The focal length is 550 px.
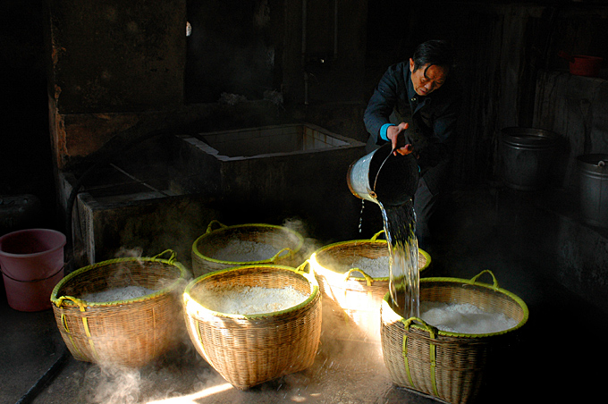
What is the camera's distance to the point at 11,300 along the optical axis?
190 inches

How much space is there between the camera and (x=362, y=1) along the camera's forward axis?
6660mm

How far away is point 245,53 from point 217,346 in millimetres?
4335

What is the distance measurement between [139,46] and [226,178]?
1860mm

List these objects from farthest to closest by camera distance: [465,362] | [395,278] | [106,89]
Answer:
1. [106,89]
2. [395,278]
3. [465,362]

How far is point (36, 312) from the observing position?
189 inches

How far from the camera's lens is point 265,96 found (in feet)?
21.8

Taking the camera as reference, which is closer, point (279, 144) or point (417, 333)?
point (417, 333)

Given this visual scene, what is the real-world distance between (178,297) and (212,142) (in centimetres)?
252

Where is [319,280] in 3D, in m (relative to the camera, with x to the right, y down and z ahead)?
(0.12, 0.58, 4.11)

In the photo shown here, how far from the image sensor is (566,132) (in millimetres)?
6625

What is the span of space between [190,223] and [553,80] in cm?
472

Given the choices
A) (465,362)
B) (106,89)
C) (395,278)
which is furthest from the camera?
(106,89)

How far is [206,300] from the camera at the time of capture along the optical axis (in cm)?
393

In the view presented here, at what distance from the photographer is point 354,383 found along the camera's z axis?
3.80m

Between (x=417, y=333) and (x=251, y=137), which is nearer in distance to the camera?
(x=417, y=333)

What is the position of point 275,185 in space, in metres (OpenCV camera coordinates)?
(-0.27, -0.16, 5.27)

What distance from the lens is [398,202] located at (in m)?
3.96

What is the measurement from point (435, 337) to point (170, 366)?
1.93m

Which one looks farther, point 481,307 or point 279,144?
point 279,144

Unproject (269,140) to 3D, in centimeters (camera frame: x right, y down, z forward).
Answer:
(-40, -71, 639)

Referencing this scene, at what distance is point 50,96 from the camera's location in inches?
232

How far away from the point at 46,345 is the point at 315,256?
2.21 metres
